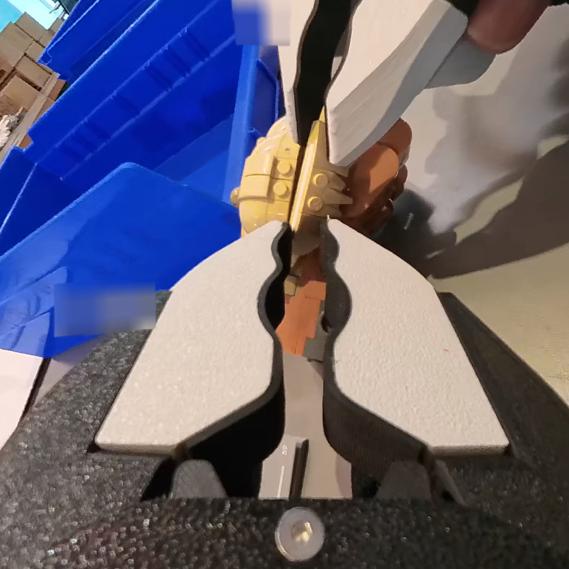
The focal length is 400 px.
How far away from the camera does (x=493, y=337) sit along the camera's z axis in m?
0.081

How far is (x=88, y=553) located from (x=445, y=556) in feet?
0.136

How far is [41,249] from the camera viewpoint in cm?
21.7

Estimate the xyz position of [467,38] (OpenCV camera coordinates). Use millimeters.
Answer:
(51, -69, 105)

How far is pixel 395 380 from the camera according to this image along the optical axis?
7.3cm

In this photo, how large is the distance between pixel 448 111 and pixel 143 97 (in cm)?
27.3

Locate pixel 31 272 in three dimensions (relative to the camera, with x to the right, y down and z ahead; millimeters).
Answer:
(-144, -9, 240)

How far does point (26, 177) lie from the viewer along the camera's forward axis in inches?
16.69

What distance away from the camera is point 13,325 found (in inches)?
12.11

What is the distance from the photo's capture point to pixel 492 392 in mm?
70

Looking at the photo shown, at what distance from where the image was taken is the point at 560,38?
181 millimetres

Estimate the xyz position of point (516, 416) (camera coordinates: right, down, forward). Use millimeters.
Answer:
(39, 21, 66)

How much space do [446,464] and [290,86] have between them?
11.6 cm

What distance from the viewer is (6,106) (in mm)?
2169

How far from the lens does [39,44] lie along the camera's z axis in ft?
7.509

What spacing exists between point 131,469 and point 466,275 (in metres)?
0.144
